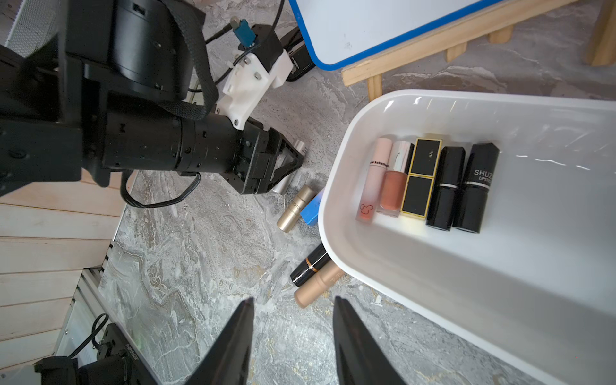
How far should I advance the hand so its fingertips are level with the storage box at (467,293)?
0.074 meters.
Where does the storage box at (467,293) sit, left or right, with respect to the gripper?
Right.
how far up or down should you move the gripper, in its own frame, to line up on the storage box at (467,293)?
0.077 meters down.
